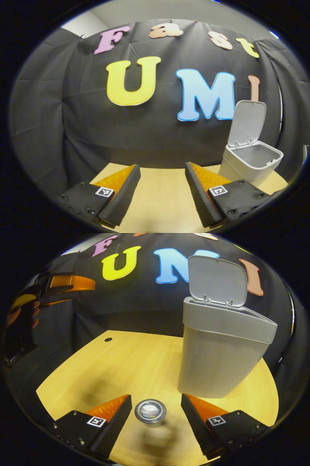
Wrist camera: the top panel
- How far away does the bare tabletop @ column 162, row 194 sit from the point where this was shot? Reply in plain English.
- Roughly 15.0 inches.
- Which is the far one, the surface at column 79, row 135 or the surface at column 217, row 133? Reply in plain English.
- My answer is the surface at column 79, row 135.
- What depth does the camera see the surface at column 153, row 129 at? Reply in plain English.
- Around 22.4 inches.
- Which one is more distant from the lens: the surface at column 187, row 50 or the surface at column 239, row 134? Reply in plain English.
- The surface at column 187, row 50, I'd say.
- Estimate the distance from the camera to the surface at column 90, row 118. Reply in plain English.
- About 23.6 inches.
- From the camera, how far is the surface at column 108, row 101? Reply in plain English.
- Estimated at 22.6 inches.
